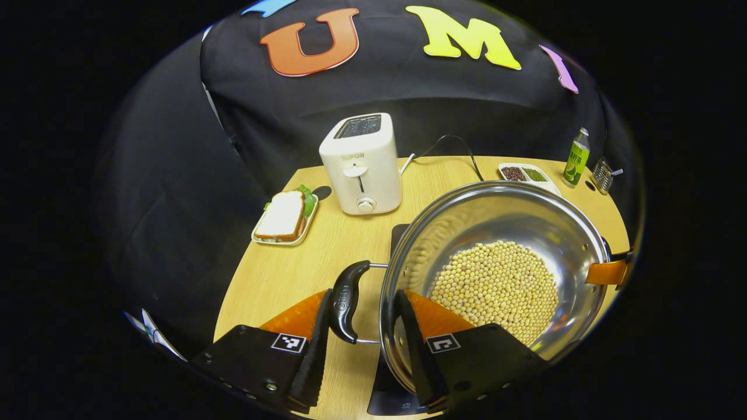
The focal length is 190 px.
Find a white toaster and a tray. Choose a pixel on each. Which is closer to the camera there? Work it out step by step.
White toaster: pixel (362, 163), depth ≈ 26.1 cm
Tray: pixel (292, 243), depth ≈ 31.0 cm
Depths: 26.1 < 31.0
Answer: white toaster
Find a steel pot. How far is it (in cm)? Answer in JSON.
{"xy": [496, 216], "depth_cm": 19.2}
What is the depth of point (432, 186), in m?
0.40
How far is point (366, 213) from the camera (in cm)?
34.9
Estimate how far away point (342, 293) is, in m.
0.13
